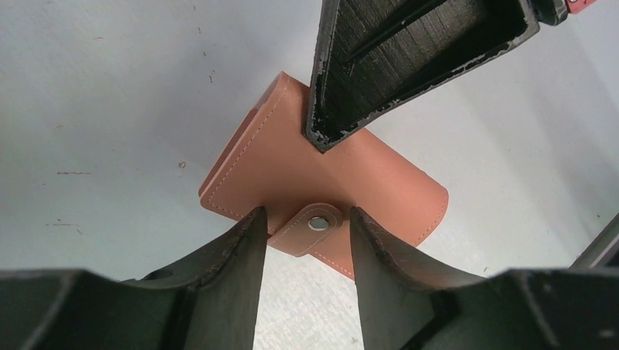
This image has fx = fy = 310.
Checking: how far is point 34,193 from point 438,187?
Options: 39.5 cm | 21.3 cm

21.3 cm

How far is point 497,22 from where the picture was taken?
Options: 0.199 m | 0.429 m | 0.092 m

0.092 m

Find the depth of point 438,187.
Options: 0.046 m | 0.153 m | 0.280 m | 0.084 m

0.153 m

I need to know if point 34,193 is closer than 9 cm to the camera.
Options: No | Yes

No

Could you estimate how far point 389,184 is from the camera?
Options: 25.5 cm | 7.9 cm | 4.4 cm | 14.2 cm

14.2 cm

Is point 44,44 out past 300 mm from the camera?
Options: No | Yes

No

